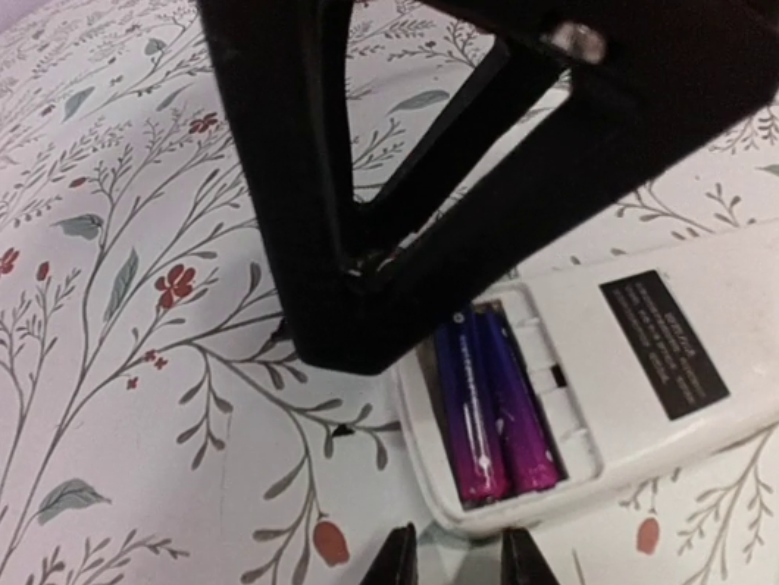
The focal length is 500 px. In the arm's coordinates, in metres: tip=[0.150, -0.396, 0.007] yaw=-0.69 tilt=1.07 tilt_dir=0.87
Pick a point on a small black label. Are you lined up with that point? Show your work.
Small black label: at (678, 366)
Spot straight below the gripper: (458, 549)
Gap right in the image ≈ 0.049 m
Gap up in the image ≈ 0.035 m
Image right, in the arm's axes = (cos(yaw), sin(yaw)) = (cos(-0.69), sin(-0.69)) = (0.771, -0.637)
Image up, in the arm's axes = (-sin(yaw), cos(yaw)) = (0.637, 0.771)
Move = gap right * image right + gap up * image up = 0.049 * (0.771, -0.637) + 0.035 * (0.637, 0.771) = (0.060, -0.004) m
Goal = tip + move = (0.150, -0.396) + (0.060, -0.004) = (0.210, -0.400) m
Length of the move = sqrt(0.060^2 + (-0.004)^2) = 0.060 m
Lined up (within 0.02 m)? 0.060 >= 0.02, so no
